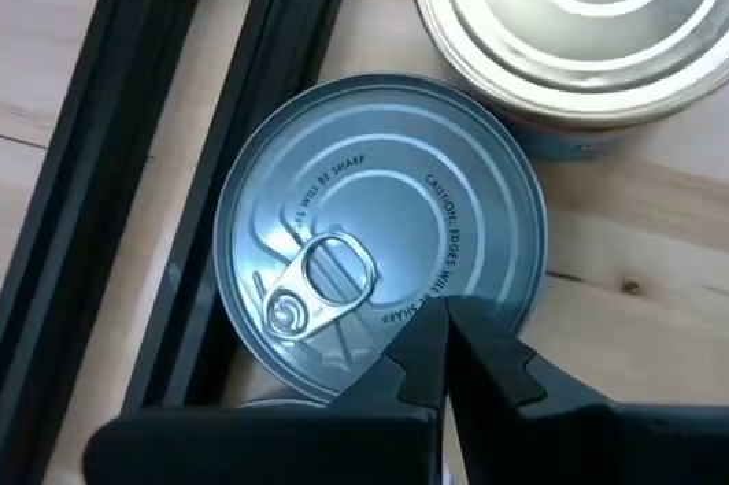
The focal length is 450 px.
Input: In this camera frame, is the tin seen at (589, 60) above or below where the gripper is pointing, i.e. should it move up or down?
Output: Up
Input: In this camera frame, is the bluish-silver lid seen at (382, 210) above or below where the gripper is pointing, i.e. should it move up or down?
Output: Up
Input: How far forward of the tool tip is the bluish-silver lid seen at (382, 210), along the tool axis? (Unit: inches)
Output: About 0.5 inches
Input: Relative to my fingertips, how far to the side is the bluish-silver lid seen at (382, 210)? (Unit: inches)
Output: 0.7 inches to the left
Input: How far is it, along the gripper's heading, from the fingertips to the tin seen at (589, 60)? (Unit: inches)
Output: About 0.4 inches
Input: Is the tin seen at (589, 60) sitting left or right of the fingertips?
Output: Right
